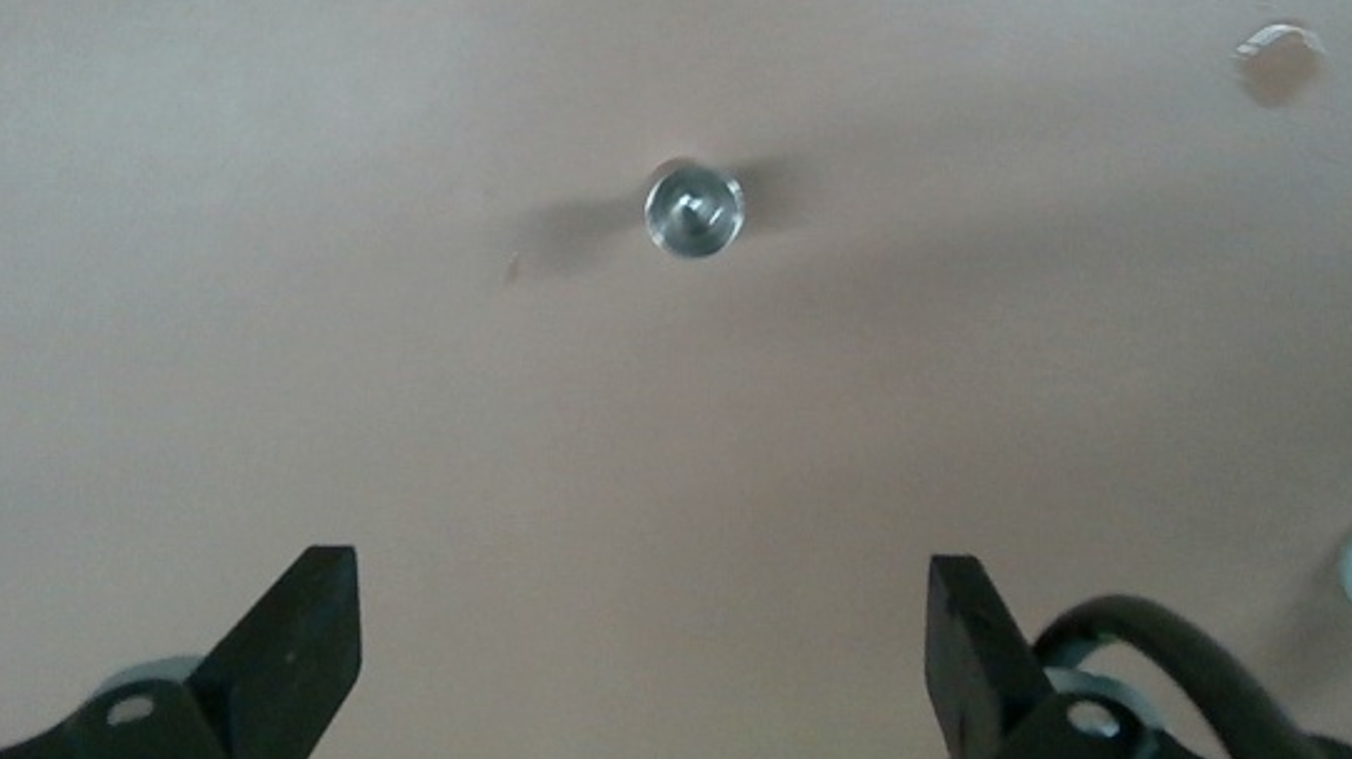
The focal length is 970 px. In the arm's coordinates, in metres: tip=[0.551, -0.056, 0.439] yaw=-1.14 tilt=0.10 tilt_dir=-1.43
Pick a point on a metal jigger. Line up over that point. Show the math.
Metal jigger: at (693, 200)
Going straight down, the gripper lands at: (623, 256)
Offset right in the picture ~ 0.037 m
Offset up in the picture ~ 0.041 m
Picture right, in the arm's axes = (cos(yaw), sin(yaw)) = (cos(-1.14), sin(-1.14)) = (0.418, -0.909)
Picture up, in the arm's axes = (-sin(yaw), cos(yaw)) = (0.909, 0.418)
Move = offset right * picture right + offset up * picture up = 0.037 * (0.418, -0.909) + 0.041 * (0.909, 0.418) = (0.053, -0.016) m
New position = tip + move = (0.551, -0.056) + (0.053, -0.016) = (0.604, -0.072) m
Distance to move = sqrt(0.053**2 + (-0.016)**2) = 0.055 m
Lined up before moving (within 0.02 m)? 0.055 >= 0.02, so no
